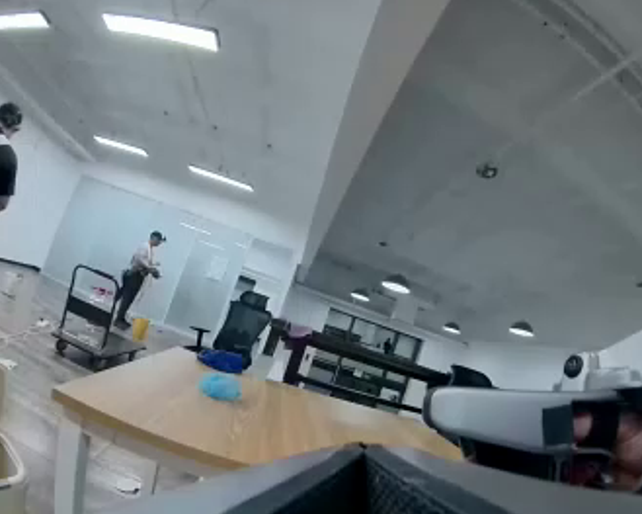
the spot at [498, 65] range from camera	209 cm
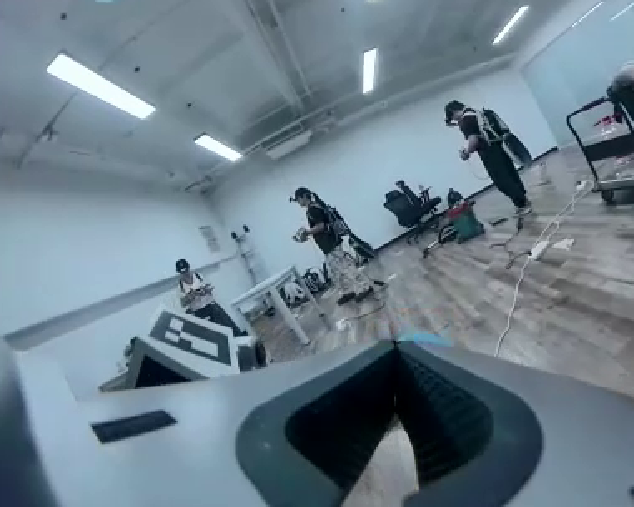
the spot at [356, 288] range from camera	323 cm
